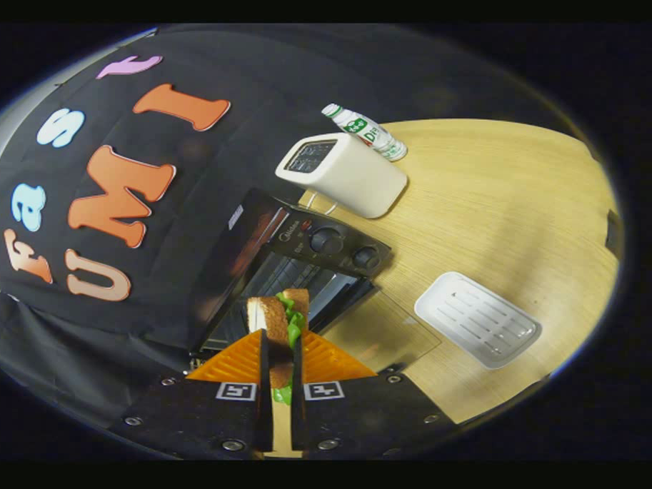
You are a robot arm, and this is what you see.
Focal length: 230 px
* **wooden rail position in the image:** not in view
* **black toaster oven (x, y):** (311, 260)
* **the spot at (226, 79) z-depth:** 0.44 m
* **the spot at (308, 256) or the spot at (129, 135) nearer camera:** the spot at (308, 256)
